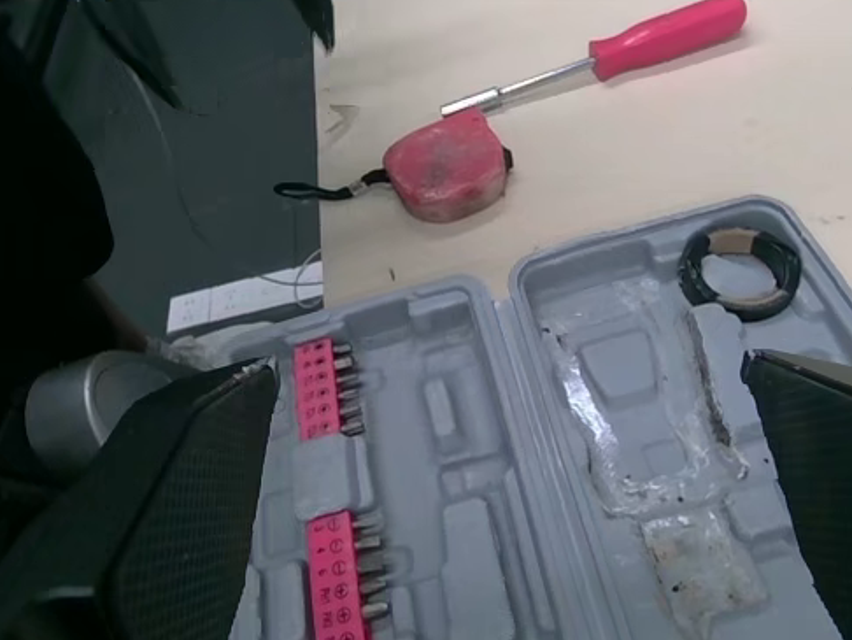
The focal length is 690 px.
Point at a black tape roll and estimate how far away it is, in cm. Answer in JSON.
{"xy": [766, 248], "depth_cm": 27.7}
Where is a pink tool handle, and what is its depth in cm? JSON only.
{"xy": [709, 21], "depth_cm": 36.8}
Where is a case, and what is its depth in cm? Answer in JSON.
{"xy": [560, 463], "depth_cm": 23.8}
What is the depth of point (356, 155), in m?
0.388
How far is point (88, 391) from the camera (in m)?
0.373
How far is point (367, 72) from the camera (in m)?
0.433
